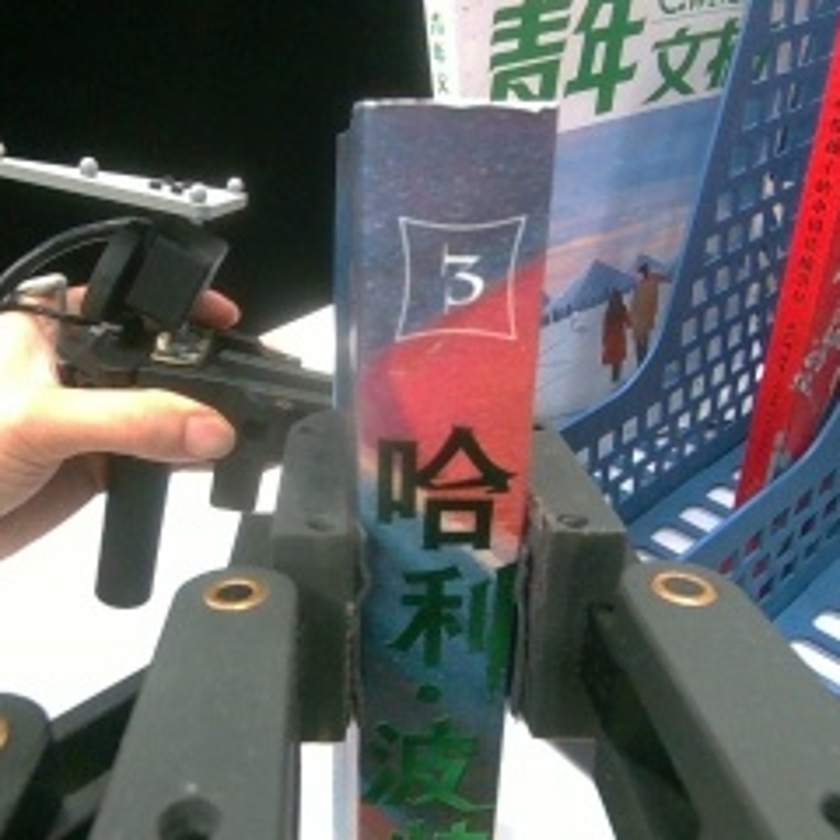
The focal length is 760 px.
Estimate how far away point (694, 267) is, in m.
0.345
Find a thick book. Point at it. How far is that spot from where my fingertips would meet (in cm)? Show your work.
Where the fingertips would meet: pixel (406, 466), depth ~ 11.2 cm
Thick book: pixel (425, 348), depth ~ 7.4 cm
Forward = object depth - fingertip depth = 7.4 - 11.2 = -3.8 cm
Right of the fingertips ~ -0.1 cm
Down from the fingertips ~ -1.4 cm
Distance = sqrt(forward**2 + right**2 + down**2) = sqrt((-3.8)**2 + (-0.1)**2 + (-1.4)**2) = 4.1 cm
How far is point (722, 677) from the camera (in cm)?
6.0
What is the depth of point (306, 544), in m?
0.075
